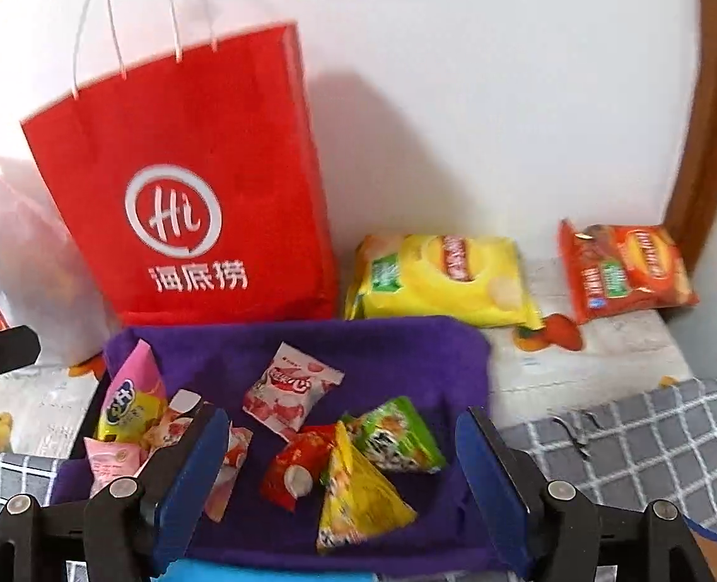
Pixel (643, 395) appears at a camera distance of 11.0 inches.
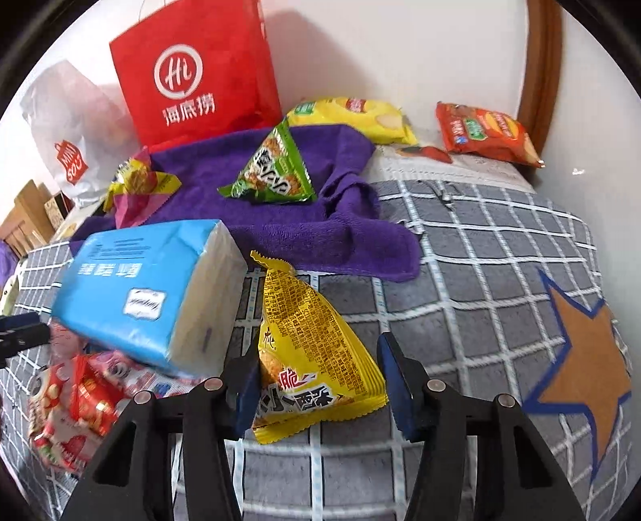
Pixel (224, 84) appears at a camera distance of 9.7 inches.
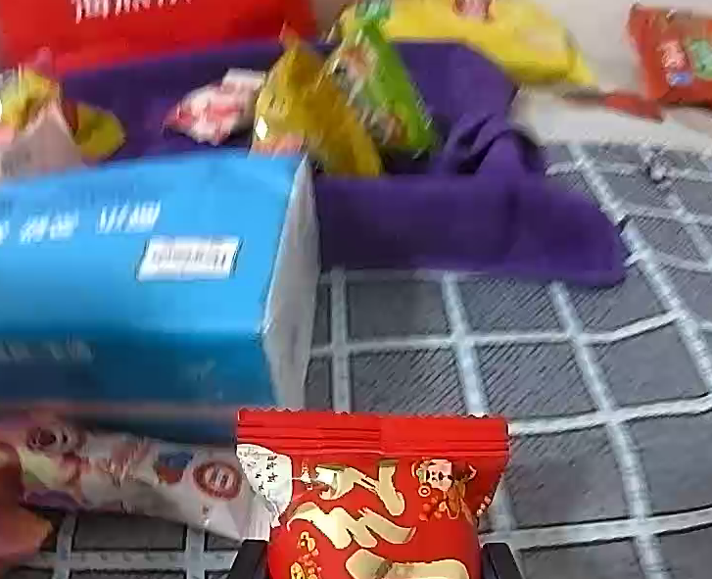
Pixel (419, 208) appears at a camera distance of 8.7 inches.
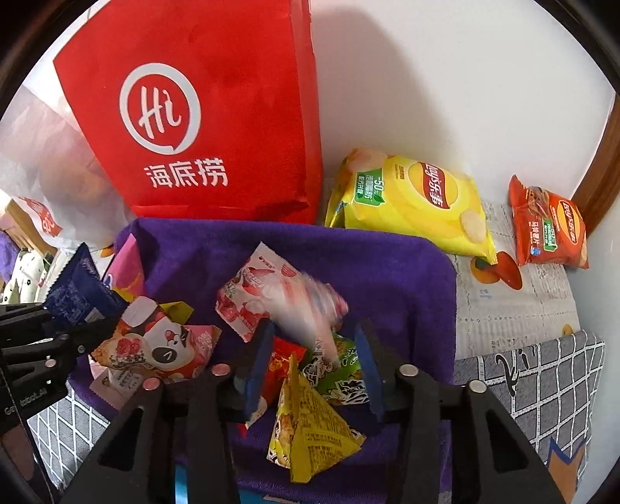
Pixel (272, 426) appears at a camera distance of 5.7 inches.
